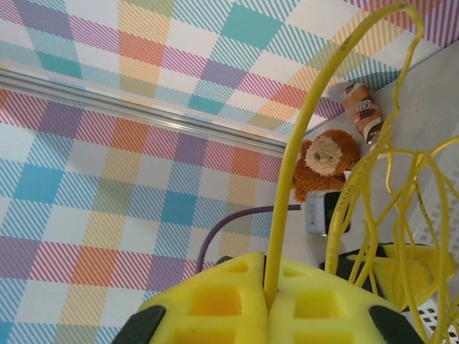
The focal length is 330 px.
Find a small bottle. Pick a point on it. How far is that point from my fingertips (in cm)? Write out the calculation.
Where the fingertips would meet: pixel (267, 271), depth ≈ 9.3 cm
Small bottle: pixel (362, 111), depth ≈ 62.8 cm
Forward = object depth − fingertip depth = 62.8 − 9.3 = 53.5 cm
Right of the fingertips ≈ 19.2 cm
Down from the fingertips ≈ -10.5 cm
Total distance = √(forward² + right² + down²) = √(53.5² + 19.2² + (-10.5)²) = 57.8 cm
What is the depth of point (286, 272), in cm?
8.0
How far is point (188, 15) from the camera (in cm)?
55.1
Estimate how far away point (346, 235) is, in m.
0.660
